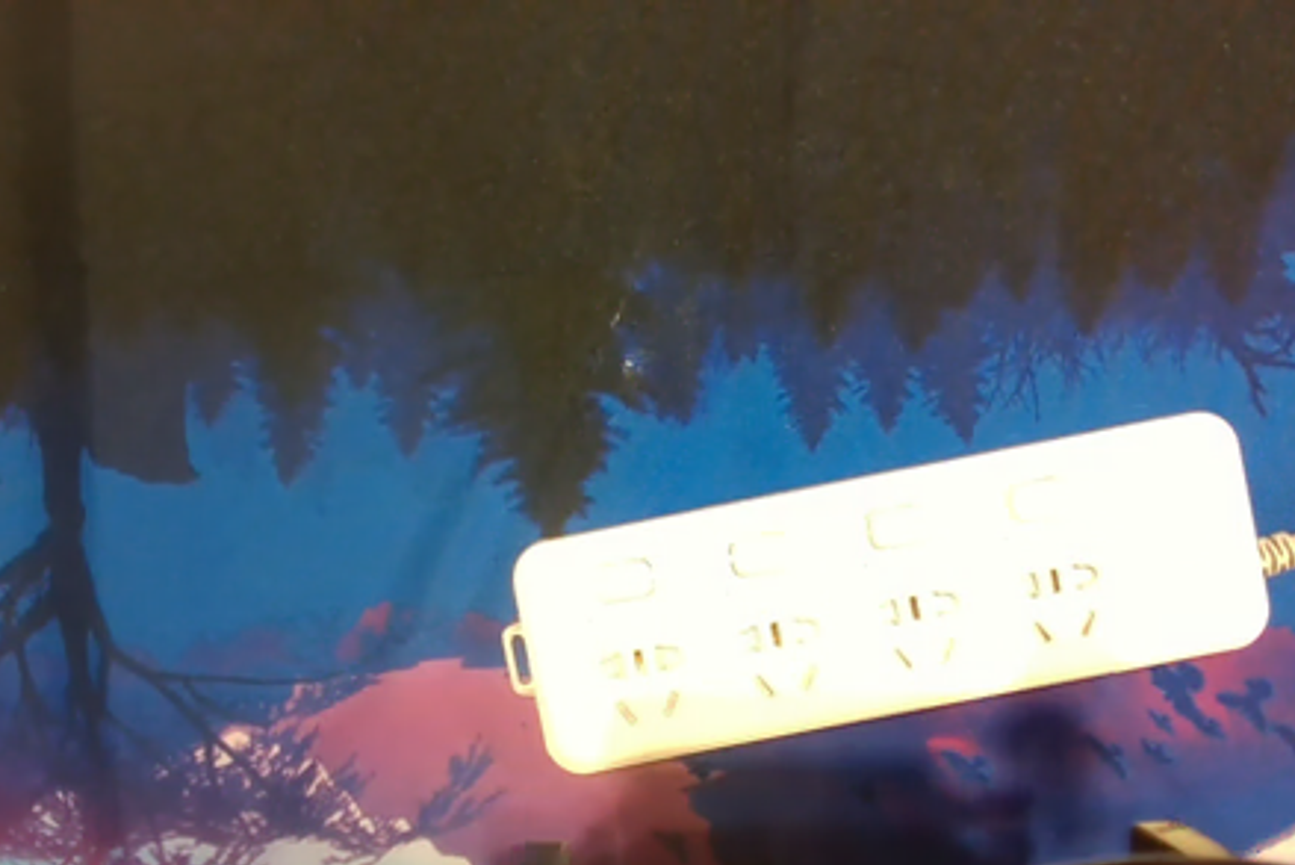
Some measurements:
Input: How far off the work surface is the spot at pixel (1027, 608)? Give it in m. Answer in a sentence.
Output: The spot at pixel (1027, 608) is 0.027 m above the work surface.
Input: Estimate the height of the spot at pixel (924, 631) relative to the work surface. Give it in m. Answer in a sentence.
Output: Measured up from the work surface, the spot at pixel (924, 631) is at 0.027 m.
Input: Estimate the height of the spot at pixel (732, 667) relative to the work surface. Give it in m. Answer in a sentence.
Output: Measured up from the work surface, the spot at pixel (732, 667) is at 0.027 m.
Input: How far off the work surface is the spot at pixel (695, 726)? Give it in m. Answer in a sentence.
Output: Relative to the work surface, the height of the spot at pixel (695, 726) is 0.028 m.
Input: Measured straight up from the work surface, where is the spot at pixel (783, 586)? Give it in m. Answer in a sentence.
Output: Relative to the work surface, the height of the spot at pixel (783, 586) is 0.026 m.
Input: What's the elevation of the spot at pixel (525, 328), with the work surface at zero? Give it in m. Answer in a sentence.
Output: Measured up from the work surface, the spot at pixel (525, 328) is at 0.000 m.
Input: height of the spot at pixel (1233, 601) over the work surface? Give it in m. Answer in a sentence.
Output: The spot at pixel (1233, 601) is 0.028 m above the work surface.
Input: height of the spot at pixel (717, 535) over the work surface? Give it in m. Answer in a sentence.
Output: Measured up from the work surface, the spot at pixel (717, 535) is at 0.024 m.
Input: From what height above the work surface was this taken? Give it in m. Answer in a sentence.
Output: The lens's height over the work surface is 0.427 m.
